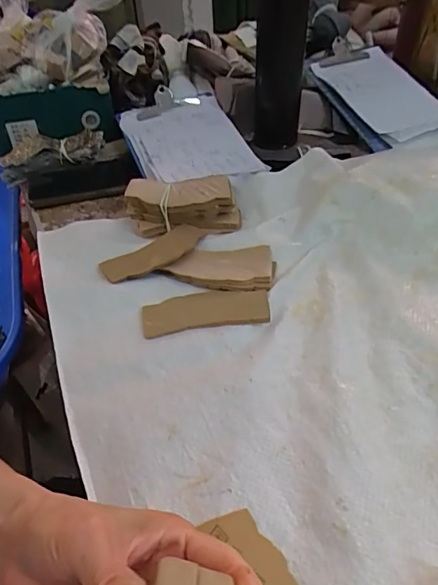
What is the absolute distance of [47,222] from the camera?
0.525m

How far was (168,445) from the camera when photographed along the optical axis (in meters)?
0.303

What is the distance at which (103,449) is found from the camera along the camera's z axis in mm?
305

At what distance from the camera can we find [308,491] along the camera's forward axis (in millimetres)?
281

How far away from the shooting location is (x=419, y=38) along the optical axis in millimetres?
759

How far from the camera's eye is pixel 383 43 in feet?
2.646

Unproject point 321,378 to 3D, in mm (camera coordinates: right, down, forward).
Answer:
(79, 67, 347)

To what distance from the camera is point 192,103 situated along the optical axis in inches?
25.90

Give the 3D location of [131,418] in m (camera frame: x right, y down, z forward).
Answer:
(-0.063, 0.091, 0.317)

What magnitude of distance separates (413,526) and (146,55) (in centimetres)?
63.4

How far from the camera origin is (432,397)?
333mm

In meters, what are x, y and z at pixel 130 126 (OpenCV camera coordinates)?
(-0.121, -0.225, 0.615)

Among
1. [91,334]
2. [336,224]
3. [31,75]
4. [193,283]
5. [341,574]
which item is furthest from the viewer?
[31,75]

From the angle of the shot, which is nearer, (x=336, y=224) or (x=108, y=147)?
(x=336, y=224)

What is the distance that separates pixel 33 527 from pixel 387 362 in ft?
0.910

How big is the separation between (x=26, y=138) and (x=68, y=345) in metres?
0.384

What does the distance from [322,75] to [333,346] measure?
55.4cm

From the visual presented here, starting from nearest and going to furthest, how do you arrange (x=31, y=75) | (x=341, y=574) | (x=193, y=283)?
(x=341, y=574) → (x=193, y=283) → (x=31, y=75)

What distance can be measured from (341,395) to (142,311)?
185 millimetres

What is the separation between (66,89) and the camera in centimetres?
61.6

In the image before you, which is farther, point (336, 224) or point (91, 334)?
point (336, 224)

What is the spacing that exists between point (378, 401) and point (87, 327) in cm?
24.5

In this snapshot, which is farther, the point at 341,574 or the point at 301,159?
the point at 301,159
